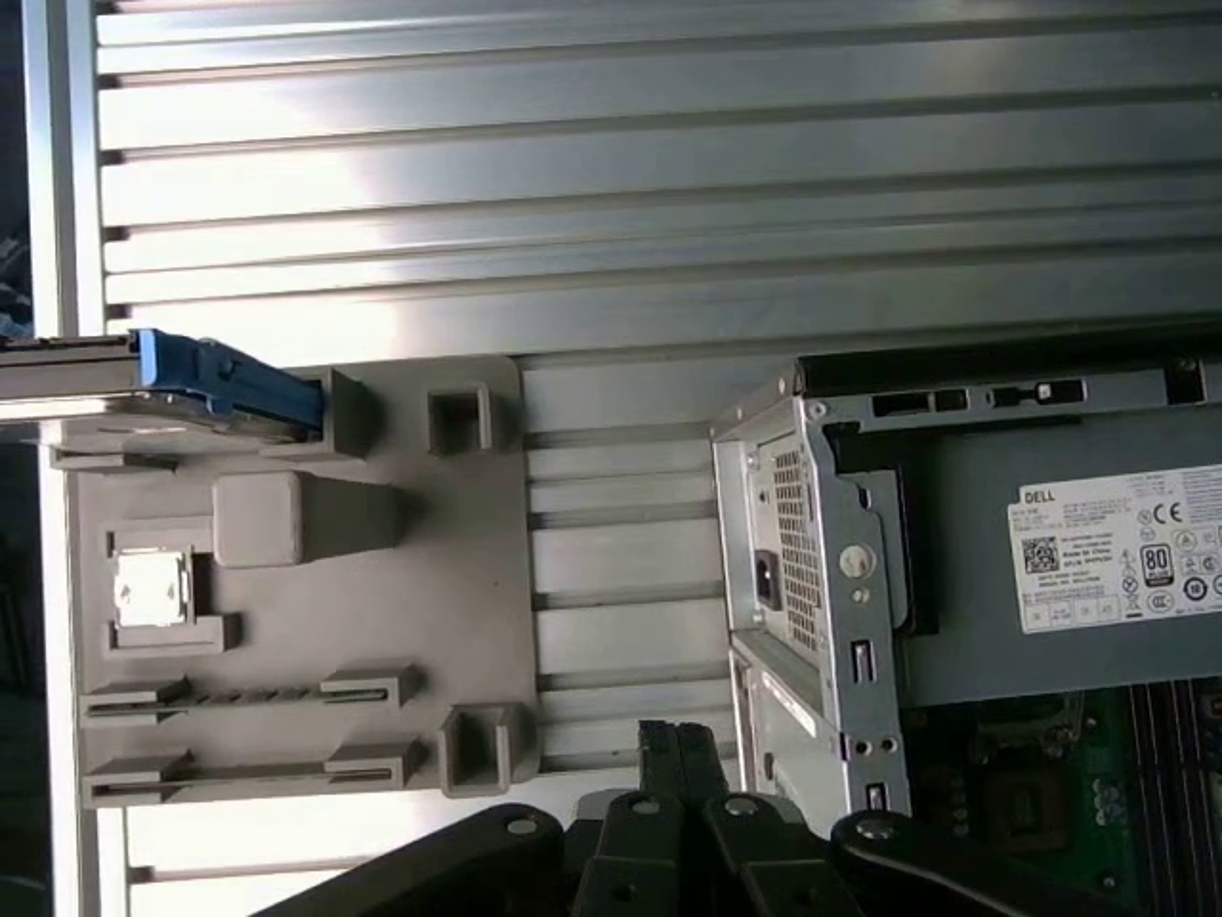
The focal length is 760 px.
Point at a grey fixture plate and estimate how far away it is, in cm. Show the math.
Pixel: (287, 631)
Edges: (83, 591), (529, 569)
Apparent span = √((529 − 83)² + (591 − 569)²) = 447 px
Physical span ≈ 21.7 cm
Depth = focal length × physical span ÷ apparent span = 760 × 21.7 ÷ 447 = 36.9 cm
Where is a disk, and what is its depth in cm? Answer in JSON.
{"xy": [207, 375], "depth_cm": 23.0}
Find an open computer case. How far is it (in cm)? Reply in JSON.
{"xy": [821, 574], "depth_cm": 20.4}
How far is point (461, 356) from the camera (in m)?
0.374
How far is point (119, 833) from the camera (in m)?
0.363
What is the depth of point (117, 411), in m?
0.231
